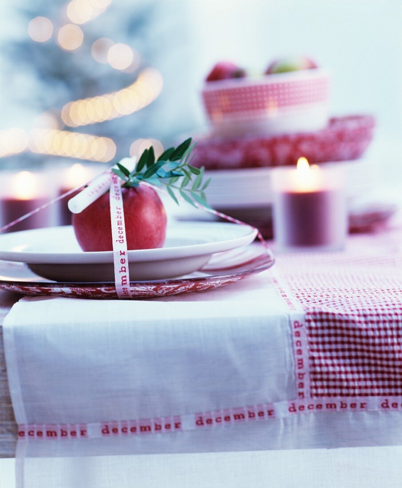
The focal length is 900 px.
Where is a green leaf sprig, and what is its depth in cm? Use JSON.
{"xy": [168, 174], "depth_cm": 83.9}
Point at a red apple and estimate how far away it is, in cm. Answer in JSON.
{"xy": [135, 220], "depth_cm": 82.9}
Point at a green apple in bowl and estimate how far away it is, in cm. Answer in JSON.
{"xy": [290, 64], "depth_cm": 113.8}
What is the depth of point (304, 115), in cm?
114.1
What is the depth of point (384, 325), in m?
0.756
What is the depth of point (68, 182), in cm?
120.8
